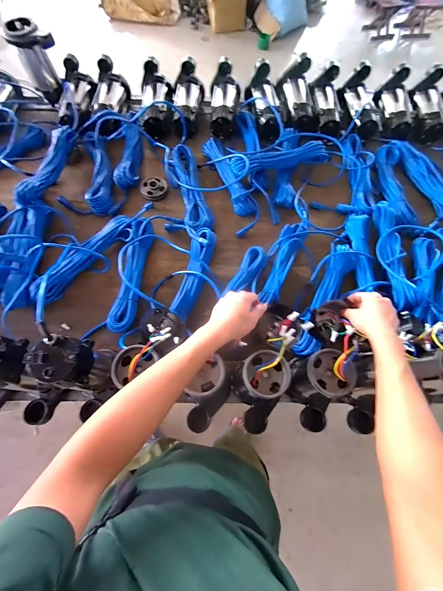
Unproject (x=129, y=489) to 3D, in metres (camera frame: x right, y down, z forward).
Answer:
(-0.146, 0.307, 0.418)

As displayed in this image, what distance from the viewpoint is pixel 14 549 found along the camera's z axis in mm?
217

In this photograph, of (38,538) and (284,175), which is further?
(284,175)

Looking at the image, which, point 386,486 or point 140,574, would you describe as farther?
point 386,486

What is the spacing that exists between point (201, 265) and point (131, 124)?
625 millimetres

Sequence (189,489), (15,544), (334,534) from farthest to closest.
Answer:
1. (334,534)
2. (189,489)
3. (15,544)

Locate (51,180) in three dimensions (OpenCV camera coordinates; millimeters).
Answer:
(-555, -374, 863)

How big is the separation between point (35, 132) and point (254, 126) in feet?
2.805

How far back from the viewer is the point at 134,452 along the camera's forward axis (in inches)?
13.63

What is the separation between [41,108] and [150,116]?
0.581m

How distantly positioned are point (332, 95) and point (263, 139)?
13.93 inches

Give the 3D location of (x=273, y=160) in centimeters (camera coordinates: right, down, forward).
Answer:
(17.6, -46.0, 89.9)

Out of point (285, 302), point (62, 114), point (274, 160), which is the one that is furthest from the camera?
point (62, 114)

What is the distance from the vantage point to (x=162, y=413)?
14.64 inches

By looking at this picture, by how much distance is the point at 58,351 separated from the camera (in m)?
0.471

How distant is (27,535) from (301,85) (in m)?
1.385

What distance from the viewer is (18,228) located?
2.672 feet

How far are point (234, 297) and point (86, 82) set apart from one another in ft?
3.771

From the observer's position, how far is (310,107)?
982 mm

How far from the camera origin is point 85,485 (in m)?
0.294

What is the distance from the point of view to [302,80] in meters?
1.021

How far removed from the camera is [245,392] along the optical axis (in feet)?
2.052

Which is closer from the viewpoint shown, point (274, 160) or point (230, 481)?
point (230, 481)
